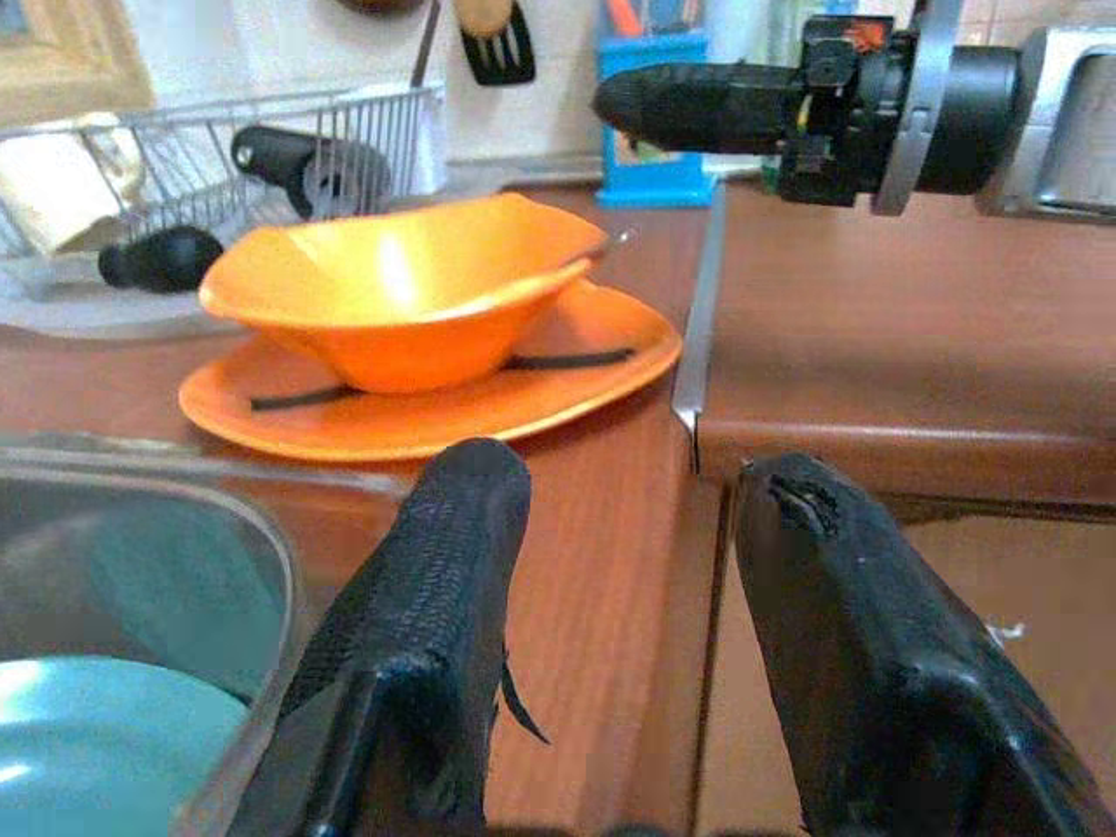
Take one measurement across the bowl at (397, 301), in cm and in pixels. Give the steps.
Actual span ~ 13.4 cm
Endpoints: (245, 323), (585, 275)
Span in pixels = sqrt((585 - 245)**2 + (323 - 275)**2) = 343 px
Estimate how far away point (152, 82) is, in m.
0.717
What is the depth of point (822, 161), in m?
0.237
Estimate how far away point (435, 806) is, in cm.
6.4
